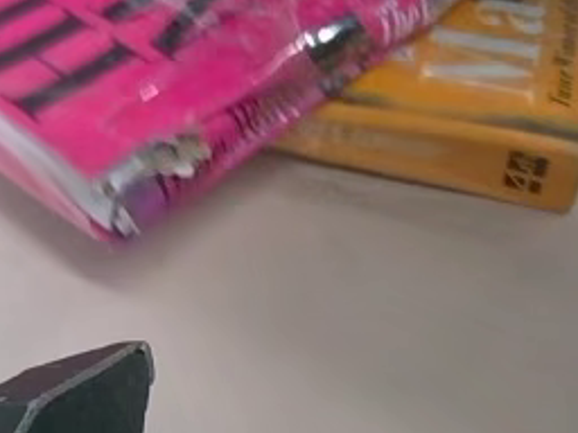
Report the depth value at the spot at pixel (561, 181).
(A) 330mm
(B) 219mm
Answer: (B)
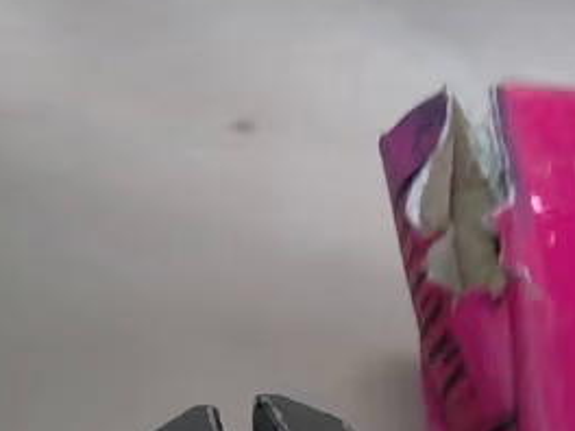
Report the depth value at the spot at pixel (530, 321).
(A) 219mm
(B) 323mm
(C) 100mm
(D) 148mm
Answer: (C)
